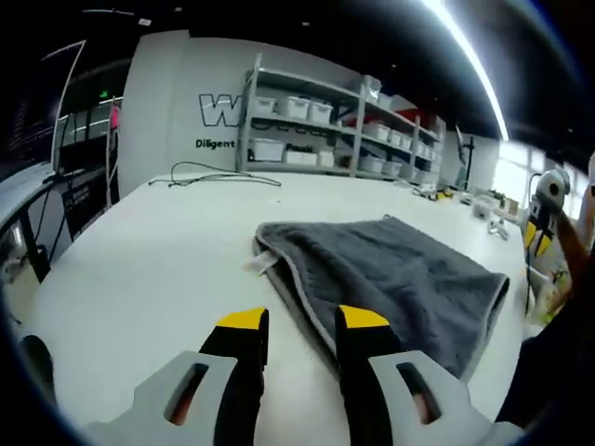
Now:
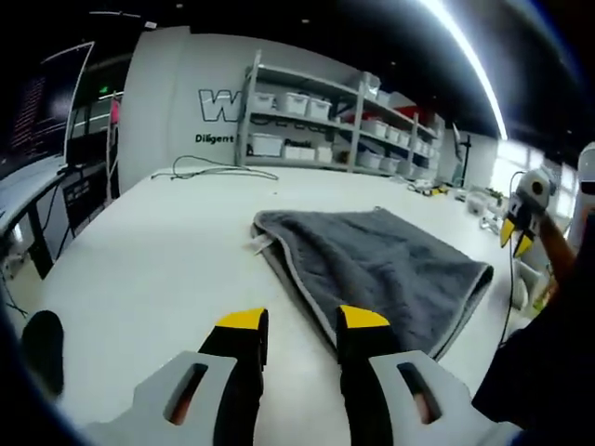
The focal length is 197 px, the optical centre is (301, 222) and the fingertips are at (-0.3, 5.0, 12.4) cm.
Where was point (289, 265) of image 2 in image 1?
[298, 289]
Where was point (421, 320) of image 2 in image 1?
[446, 346]
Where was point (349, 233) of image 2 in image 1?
[360, 247]
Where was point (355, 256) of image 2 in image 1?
[370, 275]
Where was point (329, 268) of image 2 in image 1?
[343, 293]
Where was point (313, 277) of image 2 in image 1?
[326, 304]
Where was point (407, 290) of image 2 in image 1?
[432, 315]
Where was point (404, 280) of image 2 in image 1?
[428, 303]
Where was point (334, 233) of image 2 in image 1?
[344, 248]
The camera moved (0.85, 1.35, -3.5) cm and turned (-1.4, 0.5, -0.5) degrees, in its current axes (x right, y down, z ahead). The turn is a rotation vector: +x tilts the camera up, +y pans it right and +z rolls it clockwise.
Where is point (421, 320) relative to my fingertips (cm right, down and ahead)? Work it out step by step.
Same point in image 1: (446, 346)
Lens distortion: too large to triangulate
Depth by eye ~ 14.7 cm
Right of the camera ~ 11.6 cm
Down from the camera ~ 9.4 cm
From the fingertips = (right, down, depth) - fingertips = (11.6, 9.4, 14.7) - (-0.3, 5.0, 12.4) = (11.9, 4.4, 2.3) cm
Between the fingers? no
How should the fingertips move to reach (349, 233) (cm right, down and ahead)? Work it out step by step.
Same point in image 1: (360, 247)
Lens distortion: too large to triangulate
Depth by eye ~ 33.4 cm
Right of the camera = (x - centre x) * depth / focal length = (349 - 301) * 33.4 / 197 = 8.1 cm
Down from the camera = (y - centre y) * depth / focal length = (233 - 222) * 33.4 / 197 = 1.9 cm
From the fingertips = (right, down, depth) - fingertips = (8.1, 1.9, 33.4) - (-0.3, 5.0, 12.4) = (8.4, -3.1, 21.0) cm
Between the fingers? no
